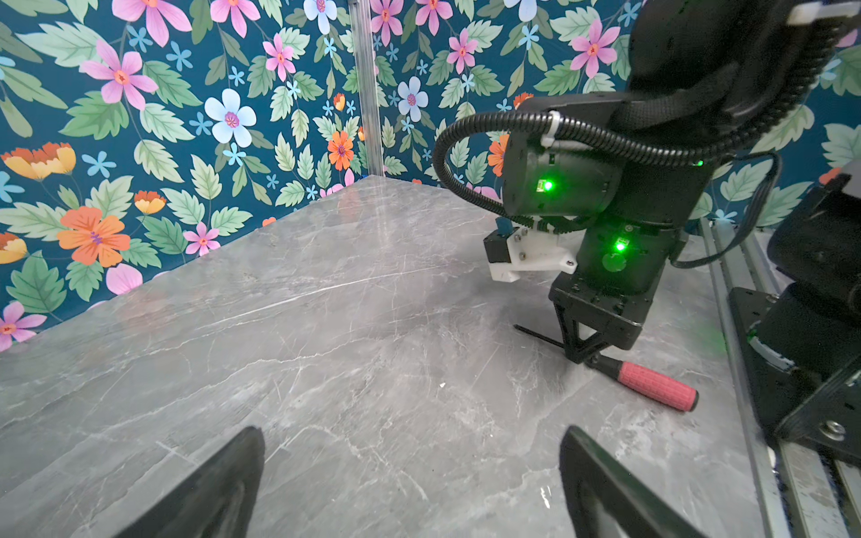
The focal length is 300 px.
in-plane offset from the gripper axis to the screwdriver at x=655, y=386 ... Right: 21.6 cm, then down: 11.6 cm.
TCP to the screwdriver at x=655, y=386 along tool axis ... 13.1 cm.
